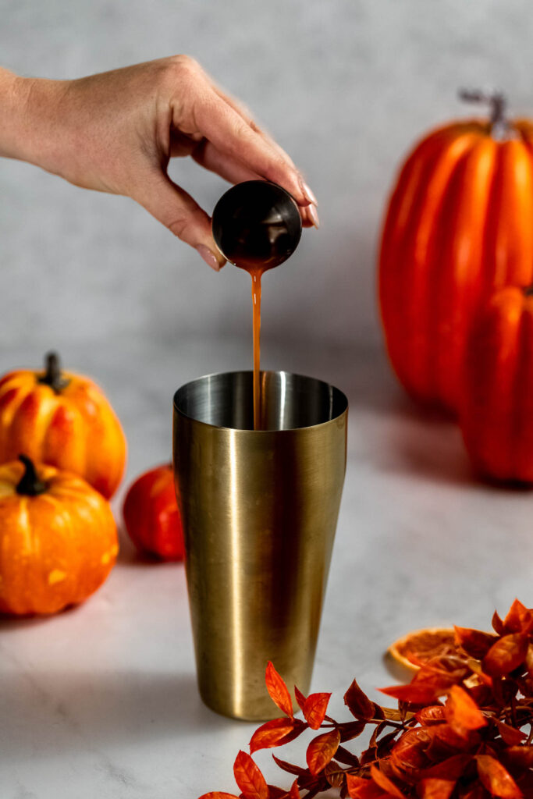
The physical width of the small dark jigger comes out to two inches.
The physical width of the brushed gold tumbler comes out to three inches.
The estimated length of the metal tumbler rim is four inches.
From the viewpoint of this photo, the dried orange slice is thirty-two inches away.
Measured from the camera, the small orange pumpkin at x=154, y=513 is thirty-five inches away.
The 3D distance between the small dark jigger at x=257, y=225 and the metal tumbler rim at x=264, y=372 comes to four inches.
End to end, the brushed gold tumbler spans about seven inches.
